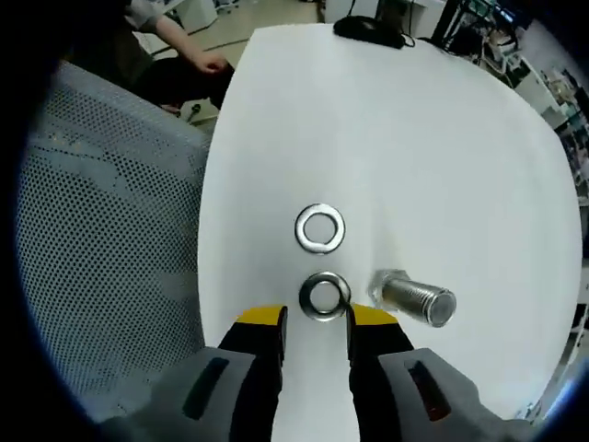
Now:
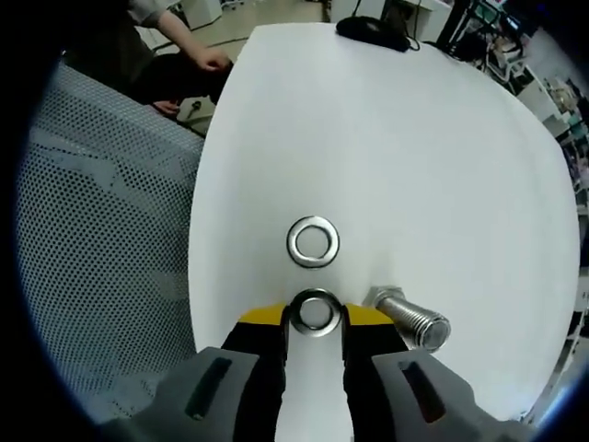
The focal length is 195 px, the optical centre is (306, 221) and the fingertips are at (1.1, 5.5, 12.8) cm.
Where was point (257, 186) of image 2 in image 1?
[264, 178]
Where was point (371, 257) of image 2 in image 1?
[375, 242]
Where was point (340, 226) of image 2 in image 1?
[346, 213]
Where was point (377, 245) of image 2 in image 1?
[381, 231]
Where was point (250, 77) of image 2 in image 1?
[253, 77]
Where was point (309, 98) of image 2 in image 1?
[311, 95]
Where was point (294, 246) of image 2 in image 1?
[301, 232]
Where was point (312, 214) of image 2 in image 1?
[318, 201]
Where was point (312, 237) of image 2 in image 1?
[319, 224]
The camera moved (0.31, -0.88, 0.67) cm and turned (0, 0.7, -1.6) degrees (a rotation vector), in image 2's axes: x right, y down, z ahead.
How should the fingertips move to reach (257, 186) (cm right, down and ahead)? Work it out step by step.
Match in image 1: (264, 178)
Lens distortion: small
With the camera's turn undone = (264, 178) rotated by (0, -0.7, 1.6) degrees = (263, 177)
Disparity in y = 177 - 186 = -9 px, too small to triangulate
Estimated depth ≈ 14.3 cm
Right of the camera ≈ -3.8 cm
Down from the camera ≈ -2.6 cm
Offset = (right, down, depth) - fingertips = (-3.8, -2.6, 14.3) - (1.1, 5.5, 12.8) = (-4.9, -8.1, 1.5) cm
Between the fingers? no
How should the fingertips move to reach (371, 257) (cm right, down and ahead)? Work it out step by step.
Match in image 1: (375, 242)
Lens distortion: too large to triangulate
Estimated depth ≈ 13.3 cm
Right of the camera ≈ 4.6 cm
Down from the camera ≈ 2.6 cm
Offset = (right, down, depth) - fingertips = (4.6, 2.6, 13.3) - (1.1, 5.5, 12.8) = (3.5, -2.9, 0.5) cm
Between the fingers? no
